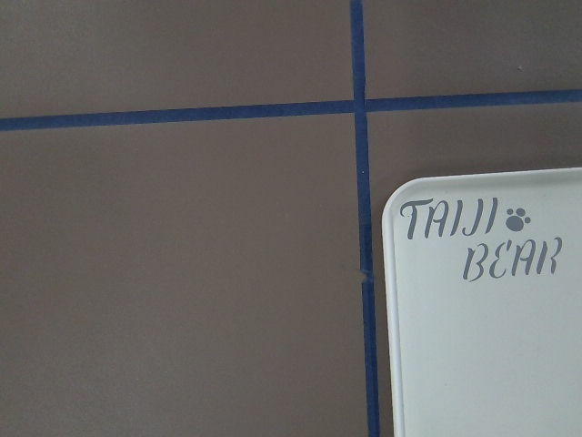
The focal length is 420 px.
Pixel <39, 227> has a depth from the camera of thirty-four centimetres.
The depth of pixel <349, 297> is thirty-four centimetres.
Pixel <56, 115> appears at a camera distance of thirty-three centimetres.
